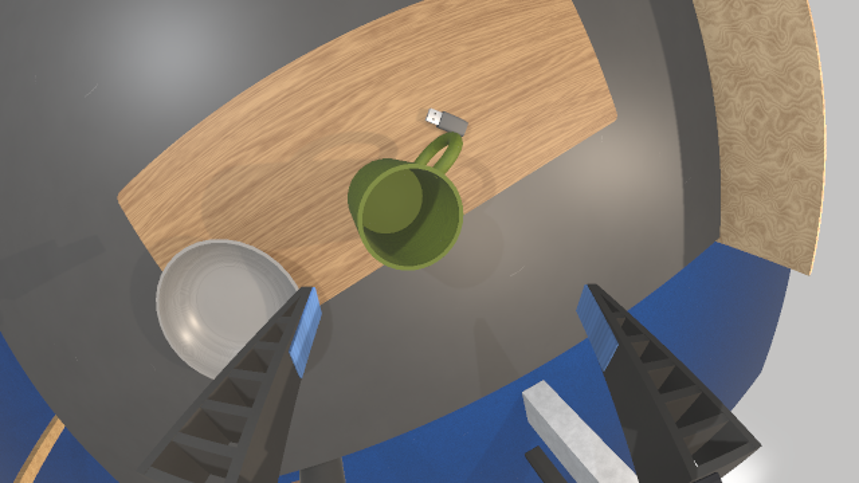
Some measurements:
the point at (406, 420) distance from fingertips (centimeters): 32.7
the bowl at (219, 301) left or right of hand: left
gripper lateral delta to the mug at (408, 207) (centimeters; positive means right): -2.6
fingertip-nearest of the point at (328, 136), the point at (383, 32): point at (328, 136)
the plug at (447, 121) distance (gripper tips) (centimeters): 21.2
